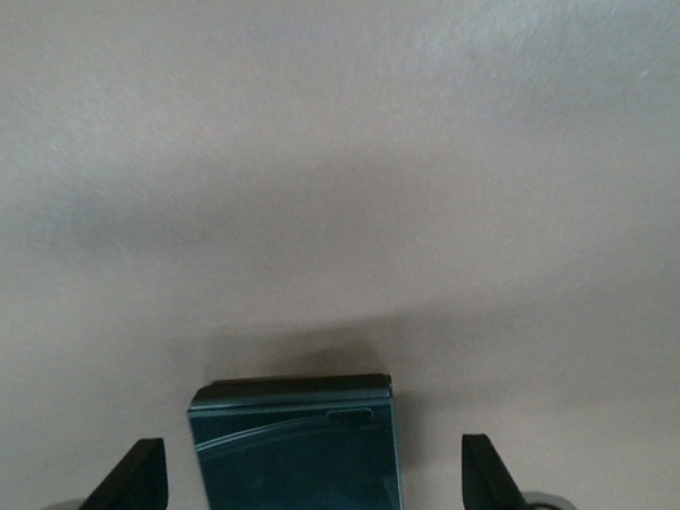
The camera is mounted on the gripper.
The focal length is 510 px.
Q: What's the length of the vector from the phone near (299, 475) to point (555, 407)? Tell me briefly.
A: About 9.4 cm, straight-line.
Q: Quick check: how far is point (631, 394) from point (353, 415)? Tell me briefly.
A: Somewhere around 10.0 cm.
Q: Checking: how far is the phone near (299, 475) from my camera right now? Tell me briefly.
A: About 17.2 cm from the camera.
Q: camera to point (293, 202) distance pls
Tell me briefly.
A: Roughly 16.5 cm.
Q: I want to know how far point (320, 500) is from the camera. Answer in a sentence.
A: It's 17.4 cm away.
Q: Roughly how much farther back than point (353, 415) is point (38, 422)? Tell me briefly.
A: About 3.0 cm.
Q: I need the actual distance from point (38, 422) to point (320, 500), not the on-screen one. Tell me briefly.
A: Somewhere around 11.4 cm.
